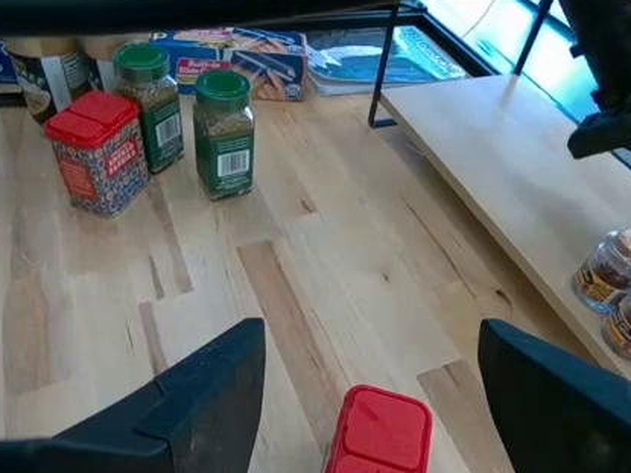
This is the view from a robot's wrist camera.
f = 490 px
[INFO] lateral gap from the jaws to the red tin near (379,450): Right: 1.4 centimeters.
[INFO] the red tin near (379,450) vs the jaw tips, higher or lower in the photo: Lower.
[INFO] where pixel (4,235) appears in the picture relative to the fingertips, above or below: Above.
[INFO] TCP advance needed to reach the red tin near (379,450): 9.7 centimeters.
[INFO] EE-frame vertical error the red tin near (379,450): Down: 12.0 centimeters.
